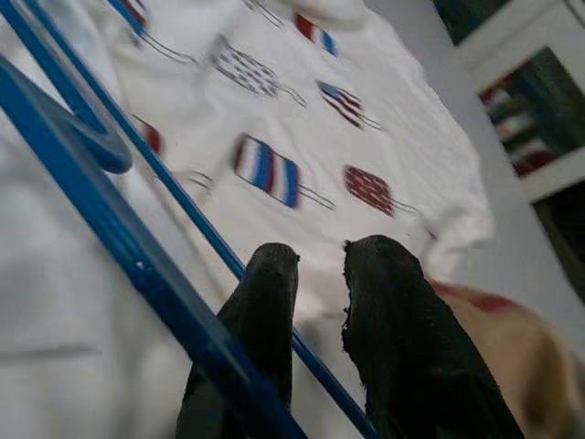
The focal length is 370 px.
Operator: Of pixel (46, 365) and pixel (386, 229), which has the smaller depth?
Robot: Pixel (46, 365).
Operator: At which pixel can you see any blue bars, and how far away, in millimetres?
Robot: (137, 265), 53 mm
